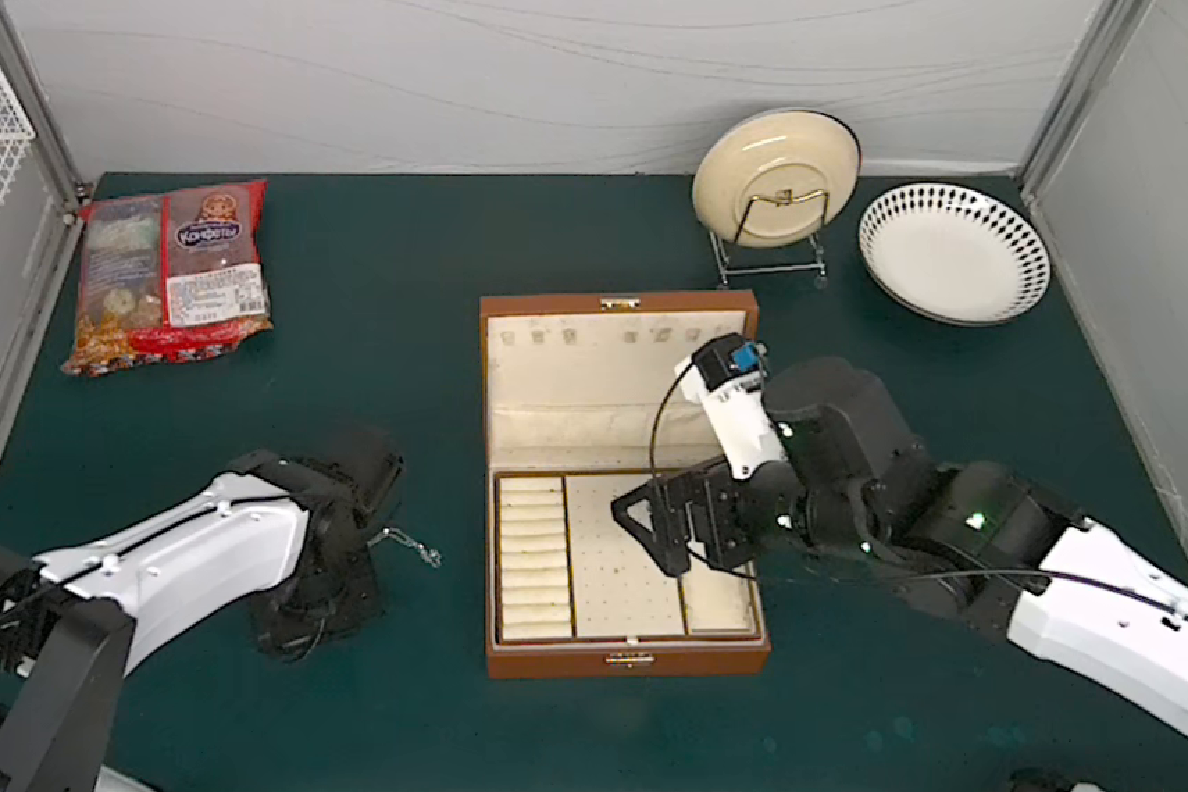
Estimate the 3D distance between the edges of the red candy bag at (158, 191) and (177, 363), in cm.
21.2
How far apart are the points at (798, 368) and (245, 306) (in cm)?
63.9
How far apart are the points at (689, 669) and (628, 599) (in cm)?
7.5
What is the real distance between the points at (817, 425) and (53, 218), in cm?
101.1
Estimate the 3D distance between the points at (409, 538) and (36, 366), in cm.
44.8
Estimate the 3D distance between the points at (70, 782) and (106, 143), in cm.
91.0
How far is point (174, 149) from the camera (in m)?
1.23
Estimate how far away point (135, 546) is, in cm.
53.0
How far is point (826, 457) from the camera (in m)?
0.58
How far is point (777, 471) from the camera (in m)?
0.66
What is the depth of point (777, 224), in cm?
107.5
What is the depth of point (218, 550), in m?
0.56
